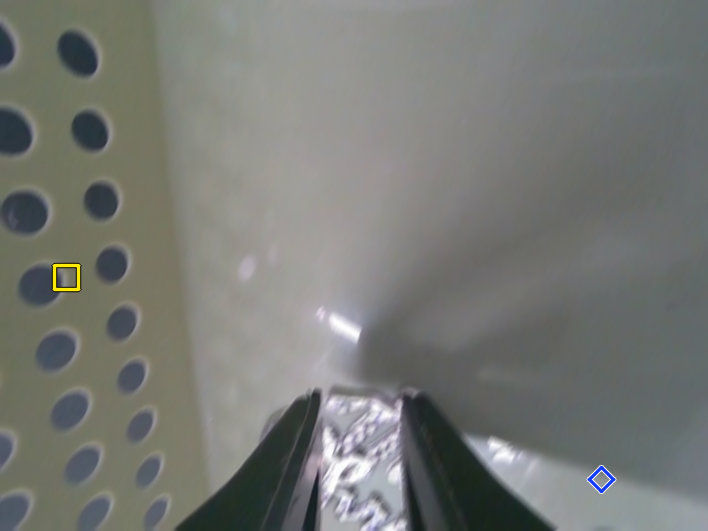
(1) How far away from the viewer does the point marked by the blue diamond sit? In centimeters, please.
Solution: 8.7 centimetres.
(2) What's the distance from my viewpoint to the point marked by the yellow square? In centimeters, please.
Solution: 9.3 centimetres.
